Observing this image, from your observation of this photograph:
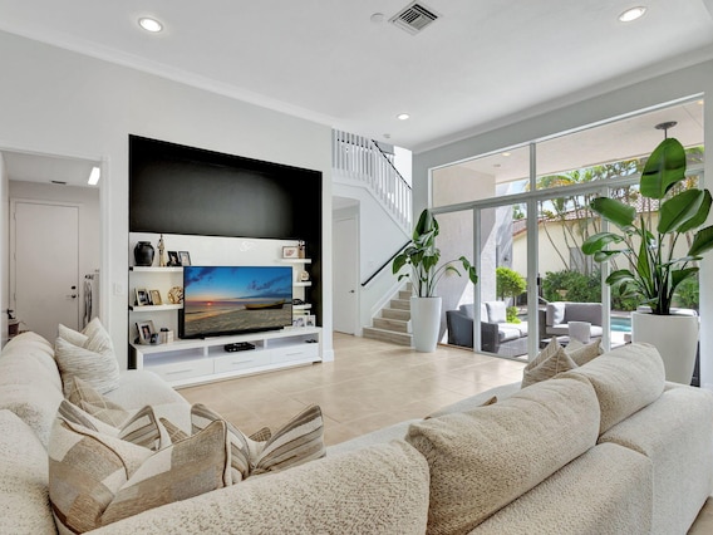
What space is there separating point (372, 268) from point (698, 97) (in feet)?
16.6

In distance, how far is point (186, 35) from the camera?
10.9 feet

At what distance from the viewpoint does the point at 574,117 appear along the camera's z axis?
15.6ft

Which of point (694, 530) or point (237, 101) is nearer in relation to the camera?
point (694, 530)

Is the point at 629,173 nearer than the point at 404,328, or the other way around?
the point at 629,173

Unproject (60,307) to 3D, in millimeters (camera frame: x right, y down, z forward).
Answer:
(-4652, 621, 6018)

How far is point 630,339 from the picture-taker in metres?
4.36

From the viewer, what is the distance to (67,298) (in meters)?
6.08

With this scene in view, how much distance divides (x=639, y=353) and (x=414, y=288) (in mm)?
4607

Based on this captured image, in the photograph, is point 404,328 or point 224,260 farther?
point 404,328

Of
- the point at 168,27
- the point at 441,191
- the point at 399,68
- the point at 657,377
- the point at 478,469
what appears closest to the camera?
the point at 478,469

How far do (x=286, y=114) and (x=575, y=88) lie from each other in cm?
331

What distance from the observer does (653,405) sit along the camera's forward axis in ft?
5.43

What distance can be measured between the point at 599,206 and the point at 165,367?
175 inches

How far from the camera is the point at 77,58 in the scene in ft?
11.3

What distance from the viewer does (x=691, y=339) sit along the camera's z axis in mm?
3287

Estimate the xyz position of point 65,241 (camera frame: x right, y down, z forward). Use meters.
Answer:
(-4.59, -0.41, 6.05)

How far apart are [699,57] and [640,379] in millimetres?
3818

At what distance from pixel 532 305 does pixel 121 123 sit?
16.9 ft

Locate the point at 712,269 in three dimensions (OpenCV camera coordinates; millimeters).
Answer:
(3240, 17, 3749)

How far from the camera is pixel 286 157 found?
4.83 m

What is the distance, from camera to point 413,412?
11.2ft

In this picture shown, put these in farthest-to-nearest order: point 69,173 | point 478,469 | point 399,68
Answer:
point 69,173 > point 399,68 > point 478,469
